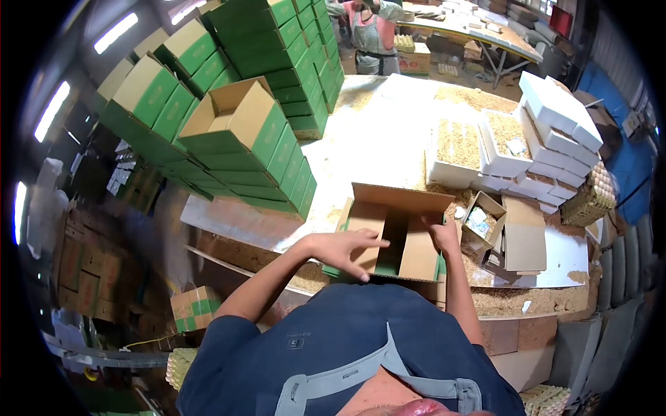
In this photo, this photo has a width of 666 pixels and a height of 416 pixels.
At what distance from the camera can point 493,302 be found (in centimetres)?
65.4

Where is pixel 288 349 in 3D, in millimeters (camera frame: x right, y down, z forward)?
(-62, 165, 198)

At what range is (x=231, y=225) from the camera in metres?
0.908

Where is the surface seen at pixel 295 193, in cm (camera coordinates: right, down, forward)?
(-16.6, -4.1, 75.3)

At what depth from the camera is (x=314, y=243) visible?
15.04 inches

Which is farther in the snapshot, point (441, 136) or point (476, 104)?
point (476, 104)

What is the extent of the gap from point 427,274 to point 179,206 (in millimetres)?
2174

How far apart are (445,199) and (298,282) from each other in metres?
0.718

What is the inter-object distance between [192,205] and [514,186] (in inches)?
63.08

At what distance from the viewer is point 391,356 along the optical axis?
18.1cm

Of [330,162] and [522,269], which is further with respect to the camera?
[330,162]

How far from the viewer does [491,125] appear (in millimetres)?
605

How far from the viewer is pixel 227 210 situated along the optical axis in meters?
0.957

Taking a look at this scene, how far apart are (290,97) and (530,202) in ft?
3.611

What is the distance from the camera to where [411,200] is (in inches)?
18.59

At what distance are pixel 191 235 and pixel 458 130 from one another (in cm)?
224.4

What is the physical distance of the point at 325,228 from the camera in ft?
2.760

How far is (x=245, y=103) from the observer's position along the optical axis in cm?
43.7

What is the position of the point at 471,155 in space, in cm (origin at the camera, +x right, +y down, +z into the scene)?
(46.1, -17.7, 64.6)

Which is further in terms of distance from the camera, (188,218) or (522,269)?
(188,218)

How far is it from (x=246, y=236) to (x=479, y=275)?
989 mm
